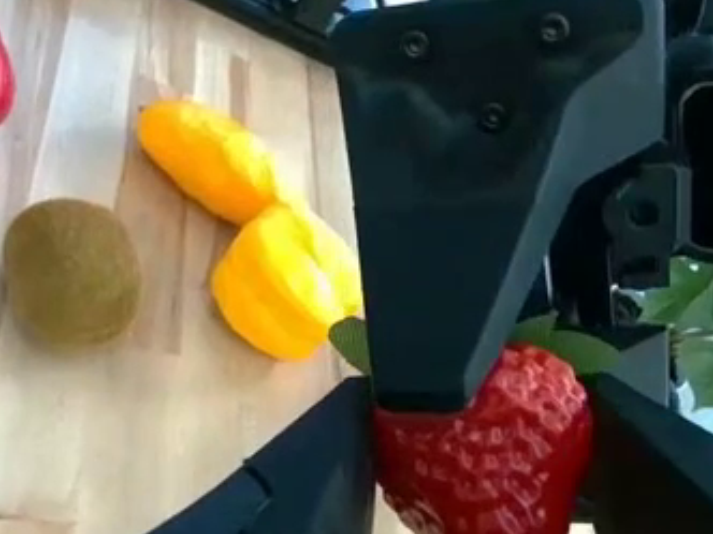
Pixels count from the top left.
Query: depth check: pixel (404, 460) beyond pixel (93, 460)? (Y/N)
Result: N
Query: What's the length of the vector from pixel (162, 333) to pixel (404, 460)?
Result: 316 millimeters
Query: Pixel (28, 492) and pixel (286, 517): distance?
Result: 285 millimeters
